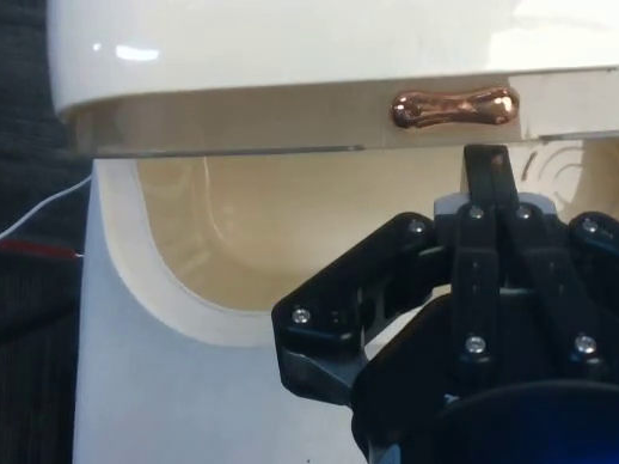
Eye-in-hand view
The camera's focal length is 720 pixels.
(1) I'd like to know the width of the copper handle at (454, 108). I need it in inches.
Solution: About 0.4 in.
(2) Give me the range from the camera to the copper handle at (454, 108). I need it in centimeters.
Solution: 25.4 cm.
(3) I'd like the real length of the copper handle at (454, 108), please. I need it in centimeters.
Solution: I make the copper handle at (454, 108) about 4.5 cm.
